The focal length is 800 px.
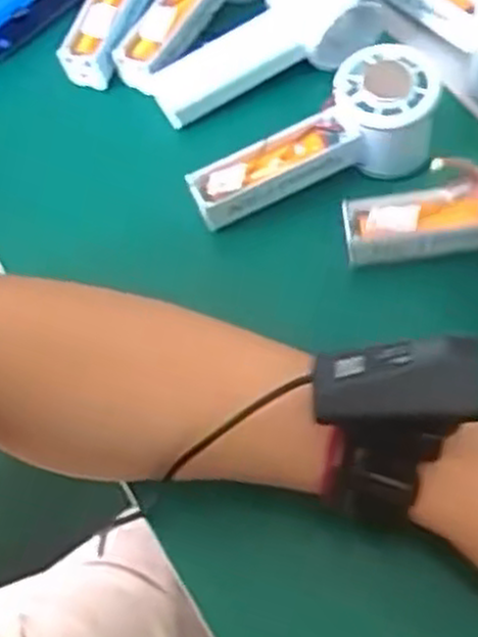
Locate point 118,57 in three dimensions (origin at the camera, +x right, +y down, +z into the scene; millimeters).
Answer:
(-76, -166, 502)

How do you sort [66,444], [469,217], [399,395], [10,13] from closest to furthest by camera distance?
[399,395], [66,444], [469,217], [10,13]

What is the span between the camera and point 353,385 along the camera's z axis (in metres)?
0.32

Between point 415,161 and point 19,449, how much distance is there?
0.884ft

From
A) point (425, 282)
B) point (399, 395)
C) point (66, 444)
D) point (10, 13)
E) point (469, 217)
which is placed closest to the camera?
point (399, 395)

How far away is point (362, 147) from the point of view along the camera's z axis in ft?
1.48

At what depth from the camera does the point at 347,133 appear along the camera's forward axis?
445 mm

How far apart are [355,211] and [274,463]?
156 mm

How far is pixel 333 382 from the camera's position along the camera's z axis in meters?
0.32

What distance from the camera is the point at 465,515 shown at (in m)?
0.33

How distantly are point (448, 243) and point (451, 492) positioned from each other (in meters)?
0.16

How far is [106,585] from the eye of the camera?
20.43 inches

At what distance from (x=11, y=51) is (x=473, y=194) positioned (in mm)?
332

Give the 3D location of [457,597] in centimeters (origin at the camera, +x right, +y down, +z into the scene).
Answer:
(9.9, 12.6, 36.4)

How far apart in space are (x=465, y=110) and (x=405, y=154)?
78 mm

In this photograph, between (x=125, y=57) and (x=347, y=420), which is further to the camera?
(x=125, y=57)

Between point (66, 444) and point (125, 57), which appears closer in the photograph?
point (66, 444)

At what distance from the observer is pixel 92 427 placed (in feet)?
1.22

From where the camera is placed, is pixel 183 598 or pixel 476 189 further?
pixel 183 598

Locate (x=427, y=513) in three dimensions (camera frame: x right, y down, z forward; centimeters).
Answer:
(7.9, 8.1, 33.6)

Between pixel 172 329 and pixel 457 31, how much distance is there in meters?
0.29

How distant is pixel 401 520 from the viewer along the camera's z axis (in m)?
0.36

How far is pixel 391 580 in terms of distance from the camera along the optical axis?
37.4 cm
